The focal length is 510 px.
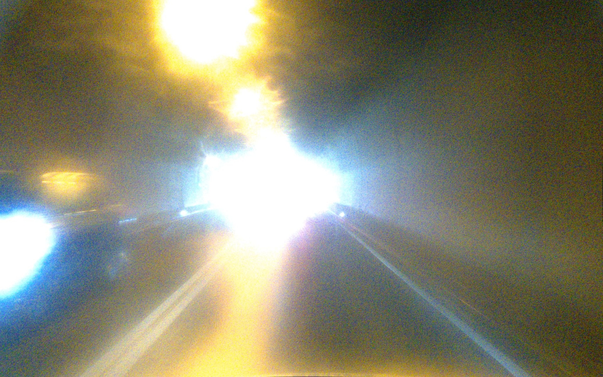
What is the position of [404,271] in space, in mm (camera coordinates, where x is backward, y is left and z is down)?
(-9353, -1818, 1507)

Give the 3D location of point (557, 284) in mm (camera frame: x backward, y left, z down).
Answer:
(-6739, -3343, 1260)

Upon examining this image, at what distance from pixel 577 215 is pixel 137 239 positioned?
6675mm

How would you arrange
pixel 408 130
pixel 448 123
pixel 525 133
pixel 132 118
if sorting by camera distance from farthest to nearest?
pixel 132 118
pixel 408 130
pixel 448 123
pixel 525 133

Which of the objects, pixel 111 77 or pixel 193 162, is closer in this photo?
pixel 111 77

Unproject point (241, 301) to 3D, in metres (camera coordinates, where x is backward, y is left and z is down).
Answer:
(-6.85, 0.87, 1.49)

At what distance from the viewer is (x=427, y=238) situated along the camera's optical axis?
13111 millimetres

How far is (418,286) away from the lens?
7.89 meters

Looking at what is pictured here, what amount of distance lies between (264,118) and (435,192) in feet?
51.9

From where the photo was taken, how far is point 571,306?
19.3 ft

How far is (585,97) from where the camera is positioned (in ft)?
21.1

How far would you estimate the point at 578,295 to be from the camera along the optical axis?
246 inches

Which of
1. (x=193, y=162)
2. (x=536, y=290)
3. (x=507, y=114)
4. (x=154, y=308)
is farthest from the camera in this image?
(x=193, y=162)

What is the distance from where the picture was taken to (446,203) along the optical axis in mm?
12276

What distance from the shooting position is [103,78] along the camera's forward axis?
16.1 m

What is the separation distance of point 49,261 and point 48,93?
9296 millimetres

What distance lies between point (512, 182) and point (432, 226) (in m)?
4.49

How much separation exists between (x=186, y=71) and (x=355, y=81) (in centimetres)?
595

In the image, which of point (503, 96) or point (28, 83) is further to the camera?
point (28, 83)

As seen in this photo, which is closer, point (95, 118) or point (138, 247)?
point (138, 247)

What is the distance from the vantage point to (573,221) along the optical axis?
21.8 ft

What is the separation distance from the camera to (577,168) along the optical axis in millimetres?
6686

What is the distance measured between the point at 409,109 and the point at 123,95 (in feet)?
33.0
